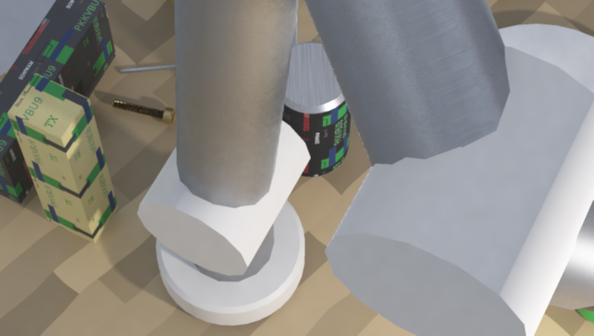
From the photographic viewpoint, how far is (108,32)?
48.37 inches

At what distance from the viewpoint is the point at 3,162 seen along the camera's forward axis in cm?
113.2

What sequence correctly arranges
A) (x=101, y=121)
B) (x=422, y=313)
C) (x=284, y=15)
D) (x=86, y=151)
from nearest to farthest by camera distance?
(x=422, y=313), (x=284, y=15), (x=86, y=151), (x=101, y=121)

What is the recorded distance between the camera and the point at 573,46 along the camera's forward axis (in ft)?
4.136

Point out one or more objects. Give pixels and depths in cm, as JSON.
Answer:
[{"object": "bolt", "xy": [146, 110], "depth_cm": 123.3}]

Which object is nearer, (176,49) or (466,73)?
(466,73)

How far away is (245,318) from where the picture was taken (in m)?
1.140

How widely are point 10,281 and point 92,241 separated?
7.4 centimetres

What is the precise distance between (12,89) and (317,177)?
26.6cm

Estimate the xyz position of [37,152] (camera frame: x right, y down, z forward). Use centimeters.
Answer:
(-19.5, -1.2, 106.7)

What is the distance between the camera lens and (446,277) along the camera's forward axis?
558 mm

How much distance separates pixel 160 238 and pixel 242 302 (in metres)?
0.100

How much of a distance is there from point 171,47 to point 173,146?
100mm

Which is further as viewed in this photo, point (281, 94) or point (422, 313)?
point (281, 94)

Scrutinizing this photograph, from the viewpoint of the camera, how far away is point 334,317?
1159mm

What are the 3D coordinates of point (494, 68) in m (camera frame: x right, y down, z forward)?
(0.080, -0.040, 0.574)

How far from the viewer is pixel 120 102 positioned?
1236 mm

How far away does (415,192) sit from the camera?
56.2 centimetres
